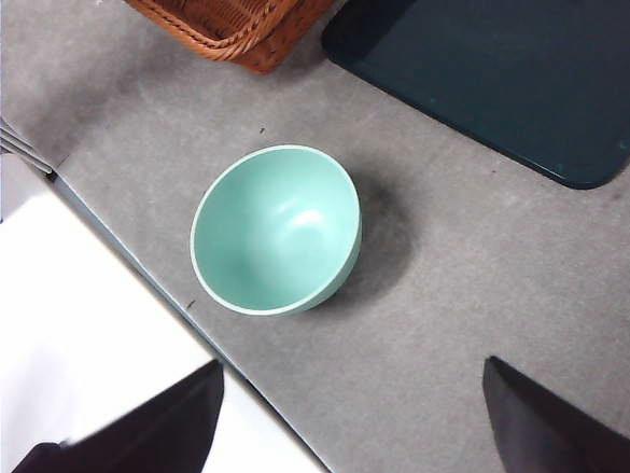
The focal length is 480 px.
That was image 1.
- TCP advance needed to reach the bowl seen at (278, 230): 10in
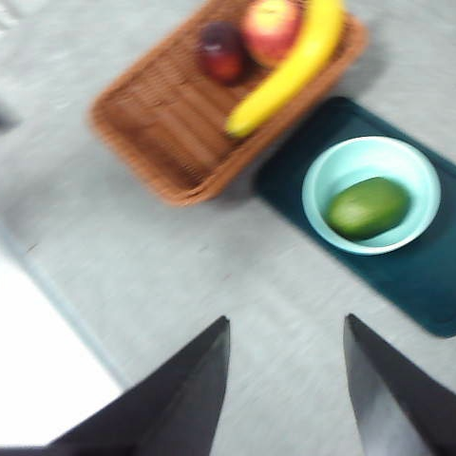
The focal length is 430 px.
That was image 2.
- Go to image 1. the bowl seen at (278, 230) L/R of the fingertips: left
